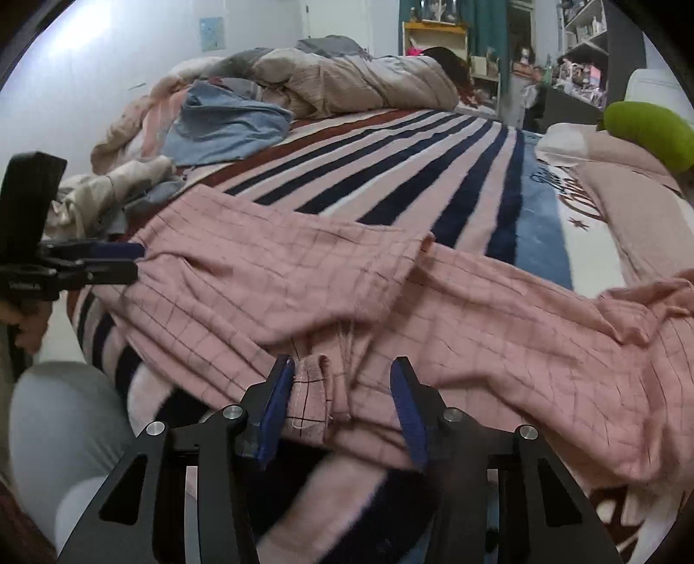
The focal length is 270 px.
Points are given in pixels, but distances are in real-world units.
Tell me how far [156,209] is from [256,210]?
0.229 metres

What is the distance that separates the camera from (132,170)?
0.933ft

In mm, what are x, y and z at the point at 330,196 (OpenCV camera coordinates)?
(-12, -117, 302)

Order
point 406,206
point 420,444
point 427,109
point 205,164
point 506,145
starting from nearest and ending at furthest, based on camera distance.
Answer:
point 420,444, point 406,206, point 205,164, point 506,145, point 427,109

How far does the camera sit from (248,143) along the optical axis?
0.459 metres

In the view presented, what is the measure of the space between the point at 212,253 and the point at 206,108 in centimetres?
49.8

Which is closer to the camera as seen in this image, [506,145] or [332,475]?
[332,475]

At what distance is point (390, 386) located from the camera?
11.6 centimetres

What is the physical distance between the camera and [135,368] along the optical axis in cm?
14.8

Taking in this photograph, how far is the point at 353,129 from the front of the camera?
58.4 cm

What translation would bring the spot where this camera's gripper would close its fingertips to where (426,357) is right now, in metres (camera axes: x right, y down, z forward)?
(0.044, -0.004, 0.003)

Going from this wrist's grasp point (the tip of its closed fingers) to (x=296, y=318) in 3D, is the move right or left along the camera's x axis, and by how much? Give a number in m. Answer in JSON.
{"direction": "left", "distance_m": 0.026}

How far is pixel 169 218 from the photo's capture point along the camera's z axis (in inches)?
9.12

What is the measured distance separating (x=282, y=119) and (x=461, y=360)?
0.633 metres

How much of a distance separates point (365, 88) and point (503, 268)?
84.9 cm

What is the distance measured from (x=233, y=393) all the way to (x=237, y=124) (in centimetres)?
58.6

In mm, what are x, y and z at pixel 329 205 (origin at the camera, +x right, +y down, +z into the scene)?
(-12, -98, 283)

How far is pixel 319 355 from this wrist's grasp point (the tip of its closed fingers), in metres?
0.013

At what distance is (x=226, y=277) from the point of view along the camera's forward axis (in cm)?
18.3

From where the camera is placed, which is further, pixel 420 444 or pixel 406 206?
pixel 406 206

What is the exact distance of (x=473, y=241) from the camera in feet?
0.761

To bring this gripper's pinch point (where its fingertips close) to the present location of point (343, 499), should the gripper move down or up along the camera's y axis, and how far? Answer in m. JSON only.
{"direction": "down", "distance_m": 0.056}

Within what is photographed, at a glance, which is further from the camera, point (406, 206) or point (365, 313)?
point (406, 206)

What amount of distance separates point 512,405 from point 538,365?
0.030 metres

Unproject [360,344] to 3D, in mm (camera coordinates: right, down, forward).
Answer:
(10, 26, 137)

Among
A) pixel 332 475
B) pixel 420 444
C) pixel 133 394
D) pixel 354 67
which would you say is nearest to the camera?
pixel 420 444

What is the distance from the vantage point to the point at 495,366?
12.2 cm
